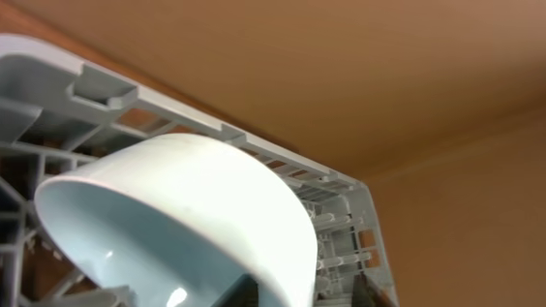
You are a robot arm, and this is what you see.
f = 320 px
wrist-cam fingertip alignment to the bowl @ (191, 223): 3.2 centimetres left, 2.1 centimetres up
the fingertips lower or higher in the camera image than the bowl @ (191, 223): lower
